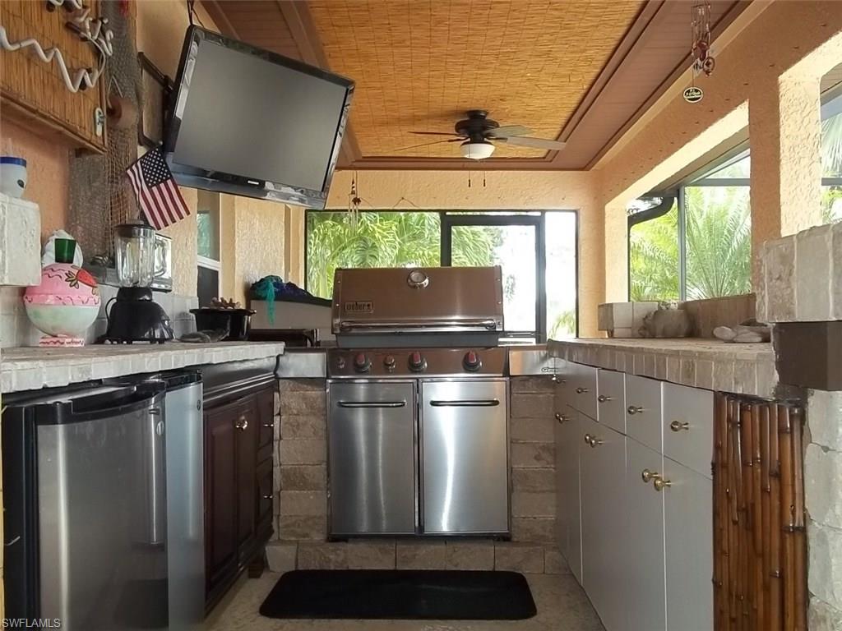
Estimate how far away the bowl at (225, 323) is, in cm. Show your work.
Edge pixels: (190, 311), (252, 313)
Physical span ≈ 23.5 cm
Span in pixels = √((252 − 190)² + (313 − 311)²) = 62 px
Focal length ≈ 970 px
Distance from the camera = focal length × physical span ÷ span in pixels = 970 × 23.5 ÷ 62 = 367.7 cm
